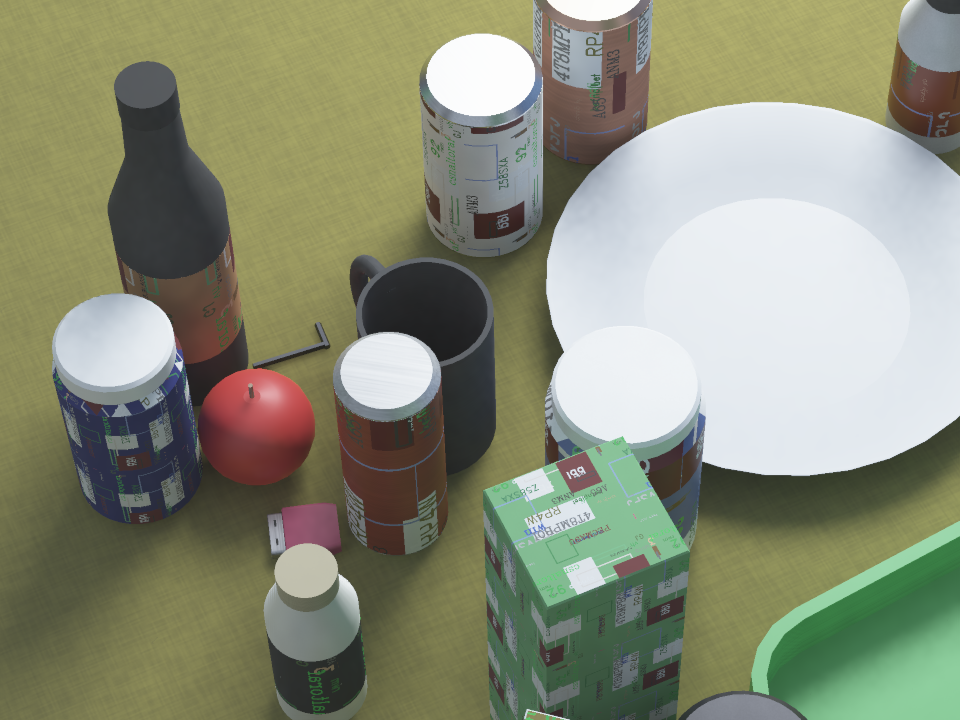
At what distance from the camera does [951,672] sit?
4.602 ft

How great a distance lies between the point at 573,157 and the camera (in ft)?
5.227

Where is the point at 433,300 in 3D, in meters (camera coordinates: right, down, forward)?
(-0.024, -0.031, 1.463)

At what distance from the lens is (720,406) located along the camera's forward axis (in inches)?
58.89

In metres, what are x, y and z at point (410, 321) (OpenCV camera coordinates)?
(-0.037, -0.020, 1.476)

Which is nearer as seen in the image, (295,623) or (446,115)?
(295,623)

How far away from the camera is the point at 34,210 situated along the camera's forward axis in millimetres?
1590

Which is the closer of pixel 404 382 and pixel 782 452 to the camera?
pixel 404 382

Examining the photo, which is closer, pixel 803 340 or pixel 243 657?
pixel 243 657

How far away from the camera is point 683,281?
5.075ft

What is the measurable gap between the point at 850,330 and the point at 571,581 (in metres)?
0.386

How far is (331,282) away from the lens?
1556mm

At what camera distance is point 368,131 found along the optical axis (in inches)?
63.74

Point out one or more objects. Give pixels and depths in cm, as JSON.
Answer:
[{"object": "plug", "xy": [304, 528], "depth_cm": 145.2}, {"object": "hex key", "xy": [298, 352], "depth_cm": 152.4}]

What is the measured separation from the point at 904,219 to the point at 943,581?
0.232 m

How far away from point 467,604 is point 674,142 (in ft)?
1.030

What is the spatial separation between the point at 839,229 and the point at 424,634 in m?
0.345

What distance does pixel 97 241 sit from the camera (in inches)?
62.04
